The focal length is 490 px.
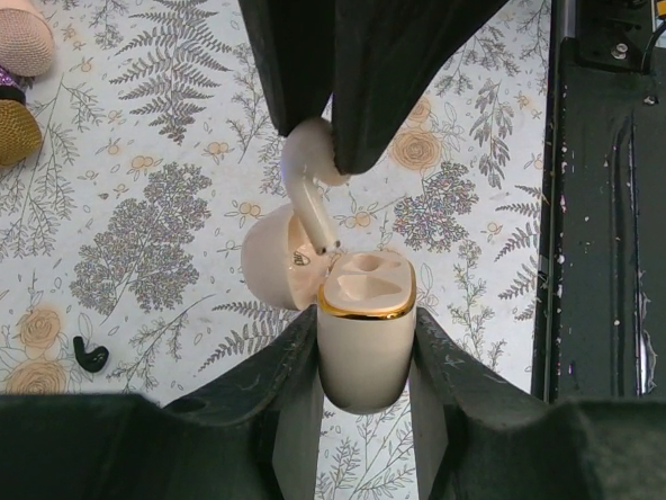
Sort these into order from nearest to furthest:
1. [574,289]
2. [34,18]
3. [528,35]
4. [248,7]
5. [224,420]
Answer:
[224,420] < [248,7] < [574,289] < [34,18] < [528,35]

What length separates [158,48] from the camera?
1.439ft

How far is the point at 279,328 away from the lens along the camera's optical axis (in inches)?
13.76

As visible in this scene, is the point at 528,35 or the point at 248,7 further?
the point at 528,35

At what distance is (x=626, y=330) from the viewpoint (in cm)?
34.0

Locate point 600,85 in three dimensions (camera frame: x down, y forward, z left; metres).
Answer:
(-0.149, 0.416, -0.241)

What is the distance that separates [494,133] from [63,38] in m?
0.385

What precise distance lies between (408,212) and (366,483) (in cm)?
19.8

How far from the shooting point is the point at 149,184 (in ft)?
1.285

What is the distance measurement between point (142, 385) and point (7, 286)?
0.126 metres

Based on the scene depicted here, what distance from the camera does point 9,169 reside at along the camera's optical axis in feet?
1.307

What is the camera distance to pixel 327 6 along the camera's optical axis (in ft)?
0.319

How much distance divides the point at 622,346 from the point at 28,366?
0.420m

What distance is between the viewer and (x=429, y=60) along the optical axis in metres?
0.099

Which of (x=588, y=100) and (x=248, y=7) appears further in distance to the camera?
(x=588, y=100)

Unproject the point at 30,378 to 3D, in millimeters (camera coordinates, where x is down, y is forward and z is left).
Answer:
(87, 342, 203)

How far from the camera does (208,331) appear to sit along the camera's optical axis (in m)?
0.350

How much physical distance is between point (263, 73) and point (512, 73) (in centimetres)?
38.9

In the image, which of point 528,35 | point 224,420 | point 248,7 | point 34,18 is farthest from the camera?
point 528,35

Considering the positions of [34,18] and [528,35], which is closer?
[34,18]

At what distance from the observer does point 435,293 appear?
0.356m

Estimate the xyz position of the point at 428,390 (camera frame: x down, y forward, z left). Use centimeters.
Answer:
(2.7, 9.2, -1.9)

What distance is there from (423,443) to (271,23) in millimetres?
89
